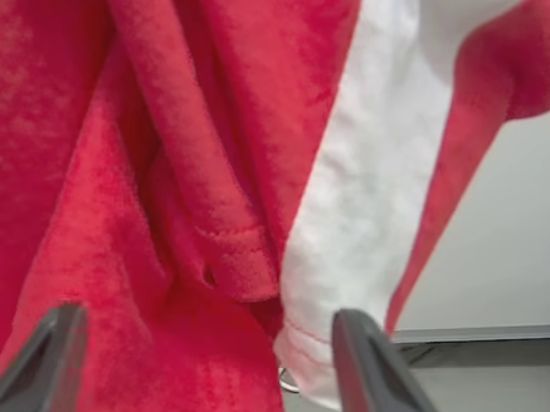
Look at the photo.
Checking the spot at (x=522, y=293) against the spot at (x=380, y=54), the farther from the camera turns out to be the spot at (x=522, y=293).
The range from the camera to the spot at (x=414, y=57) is 12.8 cm.
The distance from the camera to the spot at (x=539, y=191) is 75.2 cm.
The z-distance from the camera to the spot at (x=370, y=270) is 12.6 cm.
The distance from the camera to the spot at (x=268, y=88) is 12.0 cm.
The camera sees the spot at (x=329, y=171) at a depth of 12.2 cm.
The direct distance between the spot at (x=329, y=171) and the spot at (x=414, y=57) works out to 2.9 cm.
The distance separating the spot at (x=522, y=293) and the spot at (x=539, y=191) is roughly 13.8 cm.
